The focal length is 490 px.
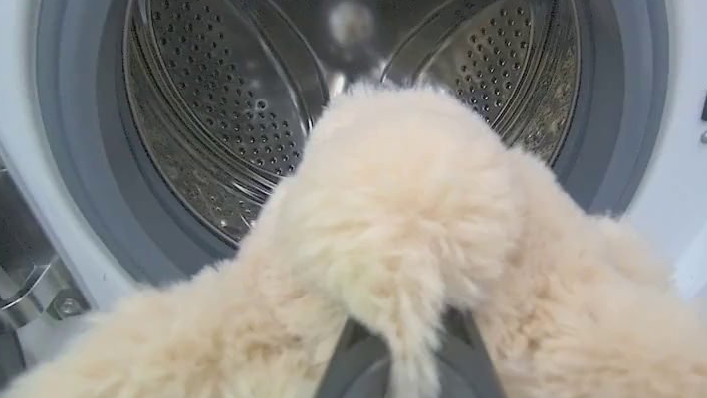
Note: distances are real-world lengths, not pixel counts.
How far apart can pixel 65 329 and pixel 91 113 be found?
0.147 m

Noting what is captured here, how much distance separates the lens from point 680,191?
0.971 feet

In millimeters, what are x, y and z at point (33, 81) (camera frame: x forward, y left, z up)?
(261, 155, 57)

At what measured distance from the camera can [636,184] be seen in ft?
0.965

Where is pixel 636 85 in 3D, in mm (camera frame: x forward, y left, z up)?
(261, -158, 65)

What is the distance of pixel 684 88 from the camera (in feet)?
0.866

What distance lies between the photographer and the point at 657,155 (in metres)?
0.286

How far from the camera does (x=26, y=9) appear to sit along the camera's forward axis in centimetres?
24.5

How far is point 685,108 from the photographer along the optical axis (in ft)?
0.886

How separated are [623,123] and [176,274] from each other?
287 millimetres

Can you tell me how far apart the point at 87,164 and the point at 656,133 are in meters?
0.323

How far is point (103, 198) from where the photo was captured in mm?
289

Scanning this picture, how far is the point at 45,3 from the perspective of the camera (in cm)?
24.3

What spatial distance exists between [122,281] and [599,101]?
0.318 m

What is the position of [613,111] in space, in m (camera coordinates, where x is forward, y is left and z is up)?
(0.279, -0.155, 0.053)

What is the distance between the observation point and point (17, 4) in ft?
0.800
